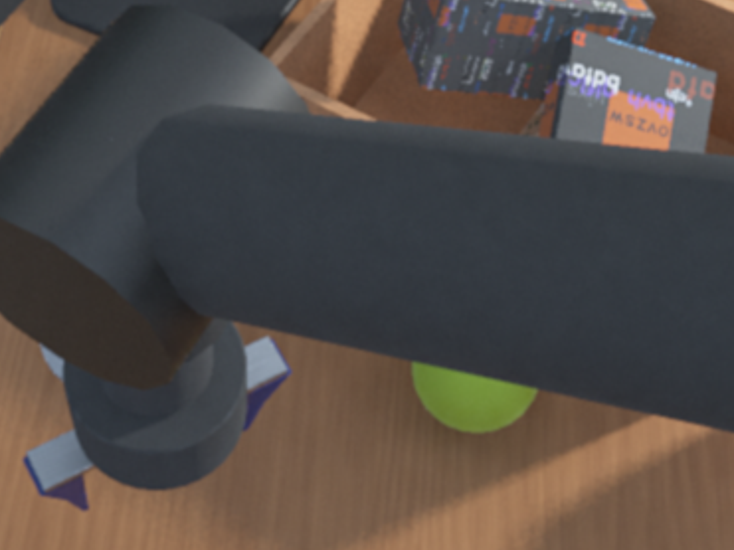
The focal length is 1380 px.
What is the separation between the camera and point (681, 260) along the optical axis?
0.329 m

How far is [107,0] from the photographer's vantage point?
101.4 cm

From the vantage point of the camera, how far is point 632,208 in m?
0.341

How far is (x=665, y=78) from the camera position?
0.797m

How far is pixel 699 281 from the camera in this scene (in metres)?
0.326

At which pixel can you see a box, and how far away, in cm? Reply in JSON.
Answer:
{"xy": [507, 12], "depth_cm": 79.0}

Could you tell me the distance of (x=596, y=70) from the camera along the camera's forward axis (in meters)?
0.783

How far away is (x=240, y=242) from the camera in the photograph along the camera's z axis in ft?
1.348

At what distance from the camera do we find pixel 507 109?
95.4 centimetres
